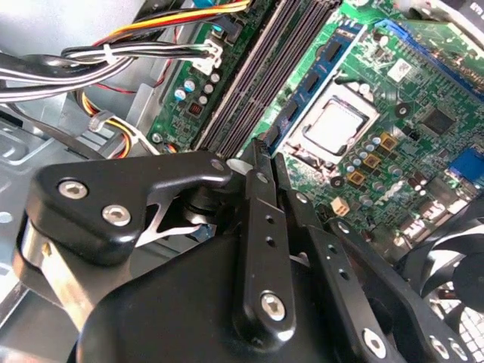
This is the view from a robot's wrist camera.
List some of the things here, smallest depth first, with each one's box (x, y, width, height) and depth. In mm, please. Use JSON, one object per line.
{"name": "white power connector", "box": [192, 39, 31, 37], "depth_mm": 185}
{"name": "black computer fan", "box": [396, 198, 88, 136], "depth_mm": 188}
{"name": "multicolored wire bundle", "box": [82, 93, 78, 65], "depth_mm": 222}
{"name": "green computer motherboard", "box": [151, 0, 333, 254], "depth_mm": 255}

